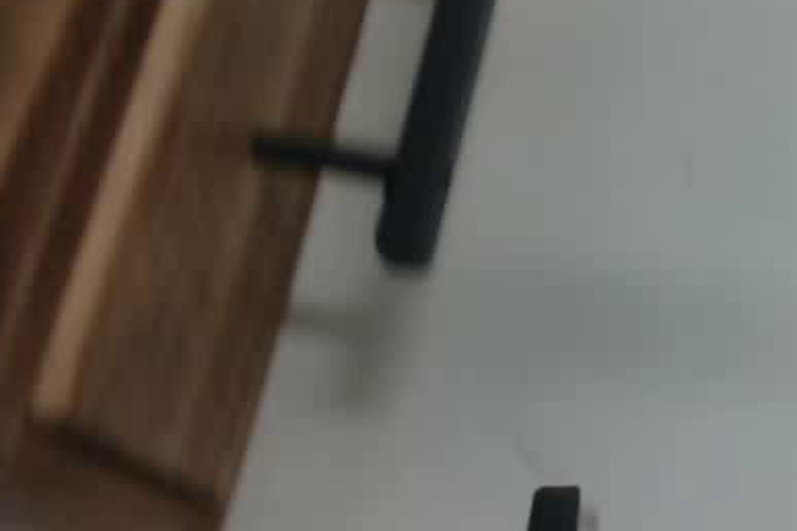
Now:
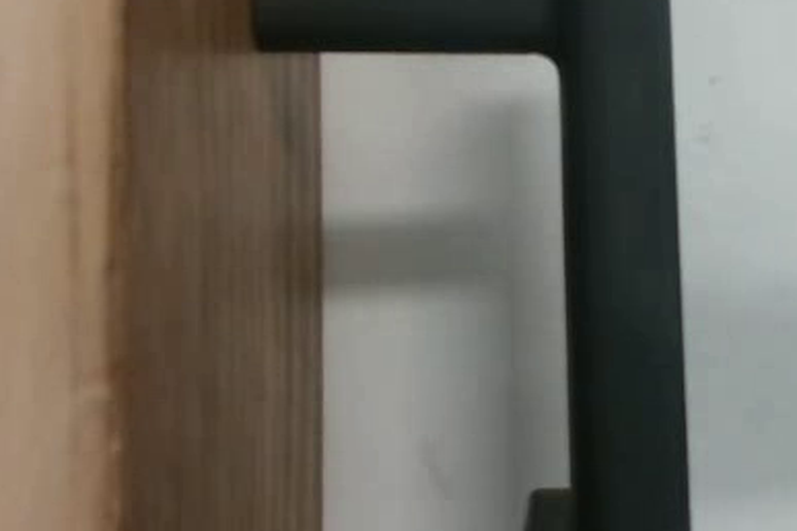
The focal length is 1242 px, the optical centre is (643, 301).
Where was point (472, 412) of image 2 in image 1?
out of view
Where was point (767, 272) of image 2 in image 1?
out of view
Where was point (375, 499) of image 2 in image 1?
out of view
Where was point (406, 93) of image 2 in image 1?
out of view
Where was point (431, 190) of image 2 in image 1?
out of view
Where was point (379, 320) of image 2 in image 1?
out of view
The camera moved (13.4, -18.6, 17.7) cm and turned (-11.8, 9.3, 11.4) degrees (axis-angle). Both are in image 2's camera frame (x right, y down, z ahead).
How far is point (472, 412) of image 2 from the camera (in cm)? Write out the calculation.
In image 1: out of view, so can't triangulate
Estimated depth: about 23.8 cm
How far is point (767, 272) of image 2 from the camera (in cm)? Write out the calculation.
In image 1: out of view, so can't triangulate
Estimated depth: about 24.3 cm
